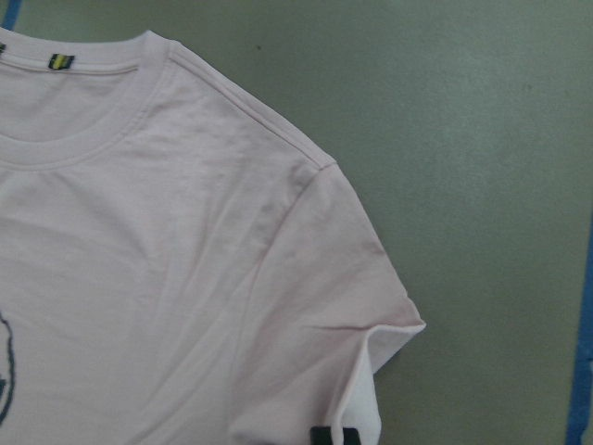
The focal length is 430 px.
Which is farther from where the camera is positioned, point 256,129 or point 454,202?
point 256,129

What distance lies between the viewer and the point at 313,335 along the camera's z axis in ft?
0.785

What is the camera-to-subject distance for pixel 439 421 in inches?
8.82

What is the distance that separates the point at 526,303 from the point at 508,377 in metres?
0.041

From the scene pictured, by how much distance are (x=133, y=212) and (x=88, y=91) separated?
93 millimetres

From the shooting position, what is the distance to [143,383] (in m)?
0.244

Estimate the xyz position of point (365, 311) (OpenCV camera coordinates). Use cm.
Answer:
(3.8, 5.0, 23.9)

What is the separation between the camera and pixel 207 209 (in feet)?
0.858

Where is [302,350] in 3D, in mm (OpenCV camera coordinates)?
(3, 72, 238)

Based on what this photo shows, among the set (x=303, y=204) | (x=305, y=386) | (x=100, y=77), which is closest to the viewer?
(x=305, y=386)

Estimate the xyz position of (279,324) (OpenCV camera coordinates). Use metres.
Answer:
(-0.010, 0.059, 0.243)

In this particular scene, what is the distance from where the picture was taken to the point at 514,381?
224mm

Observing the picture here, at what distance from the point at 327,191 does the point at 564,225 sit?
0.133 metres

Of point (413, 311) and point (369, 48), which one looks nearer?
point (413, 311)

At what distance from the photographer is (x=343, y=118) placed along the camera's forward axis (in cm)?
26.5

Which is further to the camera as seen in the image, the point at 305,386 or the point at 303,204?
the point at 303,204

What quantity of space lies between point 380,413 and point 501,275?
0.100m

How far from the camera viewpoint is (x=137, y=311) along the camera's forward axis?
0.253 metres

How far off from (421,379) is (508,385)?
1.76 inches

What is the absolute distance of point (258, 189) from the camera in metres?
0.261

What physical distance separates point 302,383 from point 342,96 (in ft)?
0.563

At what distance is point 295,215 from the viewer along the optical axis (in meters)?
0.255

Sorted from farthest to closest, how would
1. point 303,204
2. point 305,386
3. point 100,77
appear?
point 100,77, point 303,204, point 305,386
